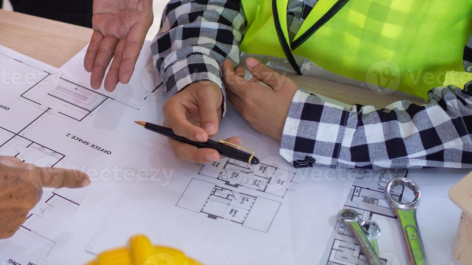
<question>Estimate how far from the lens the black and gold pen at (x=209, y=143) is.
a) 14 centimetres
b) 45 centimetres
c) 25 centimetres
d) 78 centimetres</question>
<answer>d)</answer>
<question>Estimate the distance between the camera and the point at (x=226, y=116).
a) 87 centimetres
b) 186 centimetres</question>
<answer>a)</answer>
<question>depth of the point at (x=108, y=27)
a) 162 centimetres
b) 95 centimetres</question>
<answer>b)</answer>
<question>distance camera the point at (x=354, y=127)
a) 80 centimetres
b) 112 centimetres</question>
<answer>a)</answer>
<question>So how far away from us is the point at (x=327, y=21) in this picture?
a) 122 centimetres
b) 87 centimetres</question>
<answer>b)</answer>
<question>Give an estimate of the distance between the black and gold pen at (x=209, y=143) and the point at (x=226, y=116).
a) 9 centimetres
b) 4 centimetres</question>
<answer>a)</answer>
<question>Give an estimate of the distance between the point at (x=327, y=21) and the point at (x=108, y=27).
a) 27 centimetres
b) 13 centimetres
c) 58 centimetres
d) 122 centimetres</question>
<answer>a)</answer>
